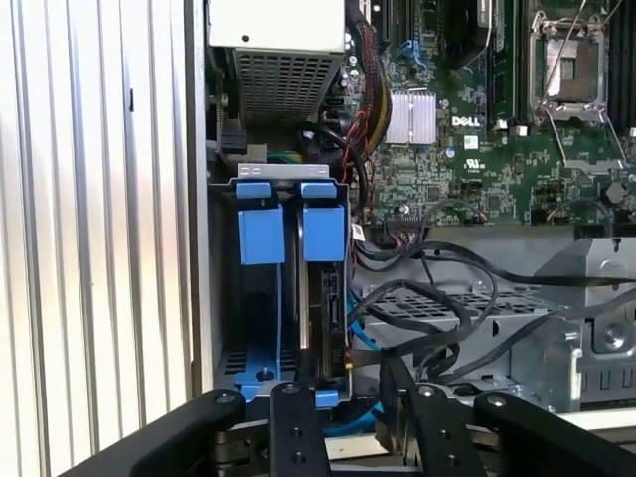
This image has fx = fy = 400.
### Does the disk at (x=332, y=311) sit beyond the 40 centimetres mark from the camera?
No.

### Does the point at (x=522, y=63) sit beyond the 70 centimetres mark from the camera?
No.

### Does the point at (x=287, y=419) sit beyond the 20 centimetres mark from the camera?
No.

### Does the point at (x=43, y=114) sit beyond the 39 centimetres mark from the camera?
No.

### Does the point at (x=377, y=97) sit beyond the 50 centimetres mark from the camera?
No.

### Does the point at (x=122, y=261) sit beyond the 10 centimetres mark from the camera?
Yes.

